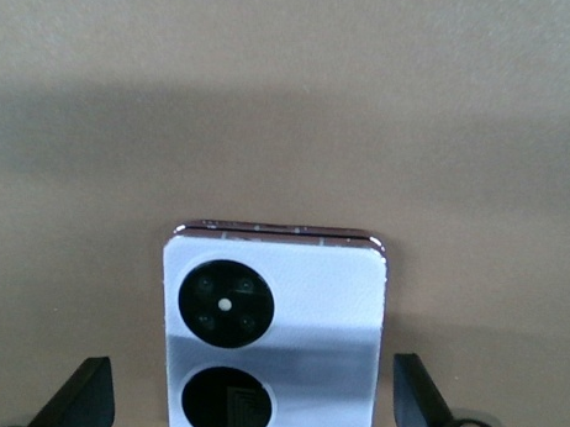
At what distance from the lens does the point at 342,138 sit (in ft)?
0.502

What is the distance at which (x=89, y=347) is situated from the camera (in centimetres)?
18.4

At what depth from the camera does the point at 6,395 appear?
19.4 centimetres

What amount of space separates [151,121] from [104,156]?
2.1 cm

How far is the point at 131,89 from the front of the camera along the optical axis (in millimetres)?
155

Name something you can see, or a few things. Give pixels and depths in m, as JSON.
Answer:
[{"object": "lavender phone", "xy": [276, 337], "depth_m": 0.156}]

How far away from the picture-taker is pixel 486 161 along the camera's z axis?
0.151 m

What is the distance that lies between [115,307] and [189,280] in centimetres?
4.5

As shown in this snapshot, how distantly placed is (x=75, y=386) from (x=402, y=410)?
92 mm

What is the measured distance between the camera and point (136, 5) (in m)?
0.147

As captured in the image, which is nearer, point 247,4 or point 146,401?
point 247,4

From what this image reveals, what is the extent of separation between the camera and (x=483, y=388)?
0.173 metres

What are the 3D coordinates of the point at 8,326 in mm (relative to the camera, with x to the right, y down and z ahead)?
(-107, 43, 184)

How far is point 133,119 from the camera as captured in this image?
157 mm

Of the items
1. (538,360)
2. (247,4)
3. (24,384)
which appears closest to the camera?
(247,4)

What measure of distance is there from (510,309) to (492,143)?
5.8cm

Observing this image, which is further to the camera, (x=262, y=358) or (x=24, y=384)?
(x=24, y=384)

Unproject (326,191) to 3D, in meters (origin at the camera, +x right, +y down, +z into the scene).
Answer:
(0.014, -0.007, 0.158)
